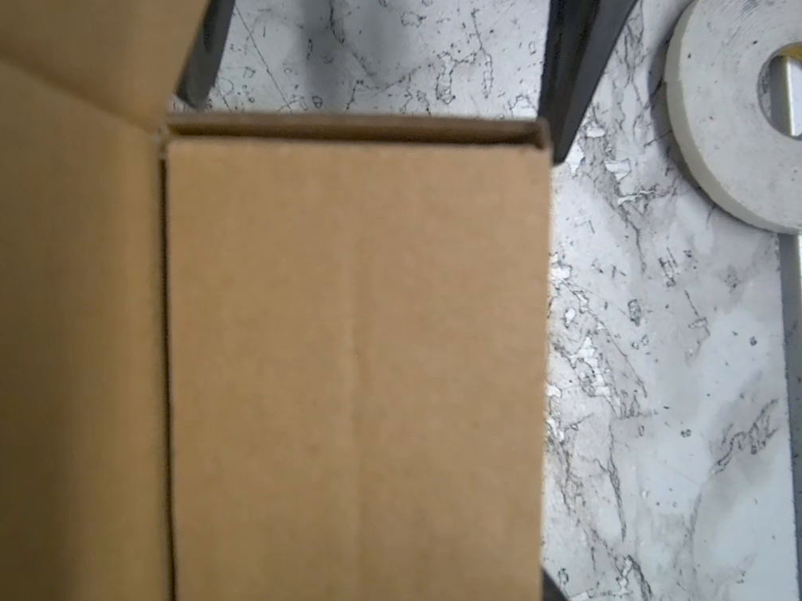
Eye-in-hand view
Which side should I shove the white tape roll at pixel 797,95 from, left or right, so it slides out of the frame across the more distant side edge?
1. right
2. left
1. right
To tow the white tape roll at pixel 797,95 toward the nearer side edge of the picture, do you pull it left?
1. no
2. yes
1. no
